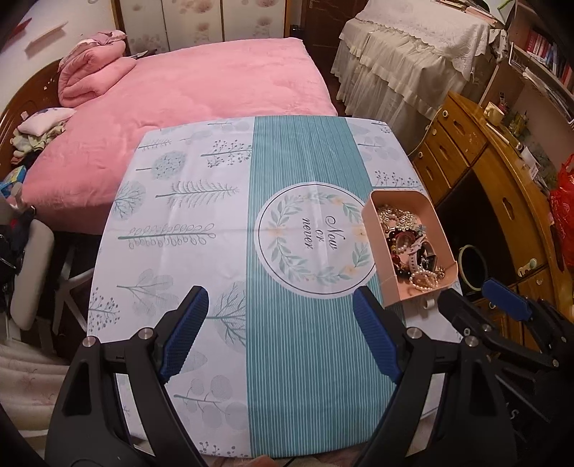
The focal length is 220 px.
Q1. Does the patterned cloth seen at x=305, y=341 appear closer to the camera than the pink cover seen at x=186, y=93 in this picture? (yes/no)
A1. Yes

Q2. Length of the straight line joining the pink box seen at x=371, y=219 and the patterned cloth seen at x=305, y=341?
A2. Approx. 205mm

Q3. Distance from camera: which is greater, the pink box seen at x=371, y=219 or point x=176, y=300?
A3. The pink box seen at x=371, y=219

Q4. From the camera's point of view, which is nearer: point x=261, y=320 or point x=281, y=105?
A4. Point x=261, y=320

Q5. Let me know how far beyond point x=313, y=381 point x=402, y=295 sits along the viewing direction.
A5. Approx. 59mm

